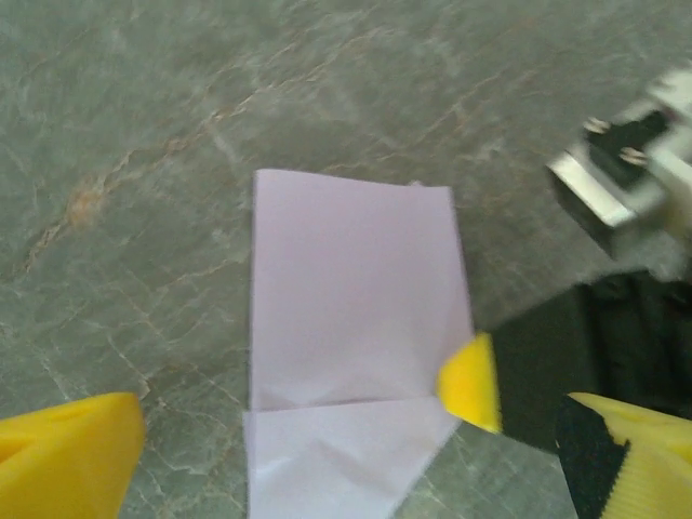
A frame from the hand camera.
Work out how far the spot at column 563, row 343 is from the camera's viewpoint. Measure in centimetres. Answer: About 13.6 centimetres
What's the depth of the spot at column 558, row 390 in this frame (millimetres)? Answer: About 133 millimetres
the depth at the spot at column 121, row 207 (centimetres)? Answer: About 17.1 centimetres
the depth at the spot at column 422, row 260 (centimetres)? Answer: About 21.1 centimetres
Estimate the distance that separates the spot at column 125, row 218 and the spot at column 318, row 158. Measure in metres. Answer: About 0.090 metres
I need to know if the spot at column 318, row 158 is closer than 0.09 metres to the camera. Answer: Nope
